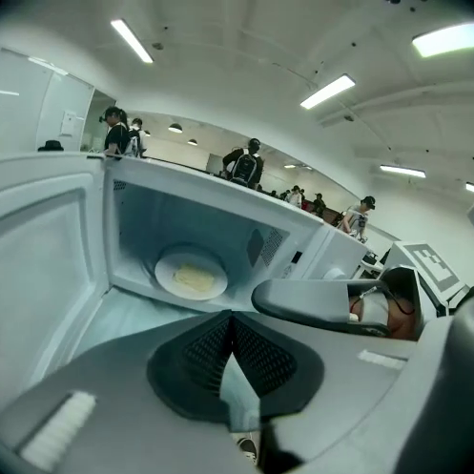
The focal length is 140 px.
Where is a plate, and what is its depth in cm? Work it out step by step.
Location: (174, 258)
Endpoints: (157, 262), (227, 285)
Apparent span = sqrt((227 - 157)**2 + (285 - 262)**2) = 74 px
Actual span ~ 15.4 cm
Depth = focal length * actual span / apparent span = 140 * 15.4 / 74 = 29.1 cm
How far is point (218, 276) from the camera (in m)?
0.31
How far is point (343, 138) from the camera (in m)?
3.02
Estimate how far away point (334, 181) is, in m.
3.72
